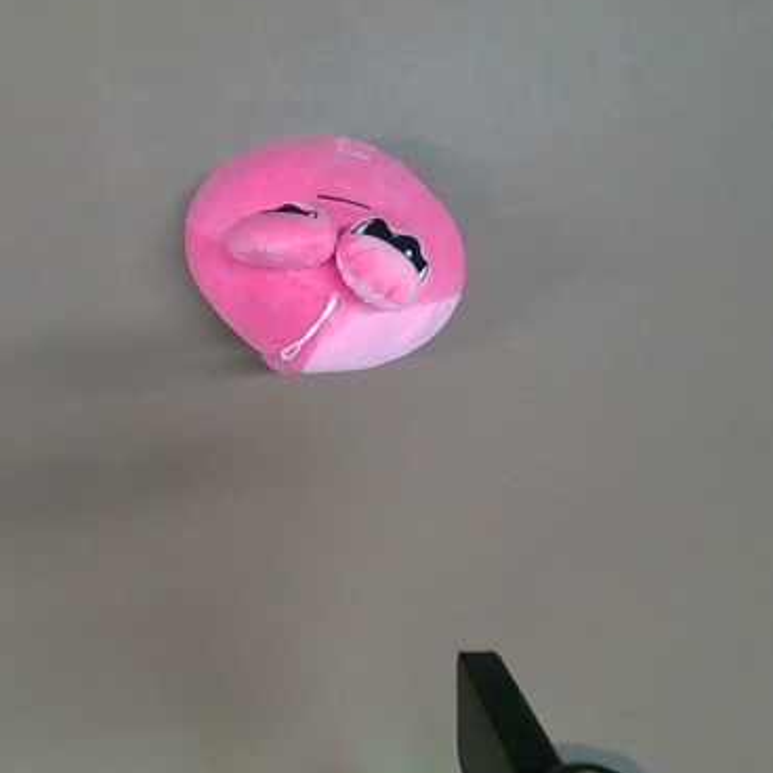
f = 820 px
hand-frame displacement to the plush toy seen at 324,282 ... Right by 4.5 cm, up by 7.6 cm, forward by 32.6 cm
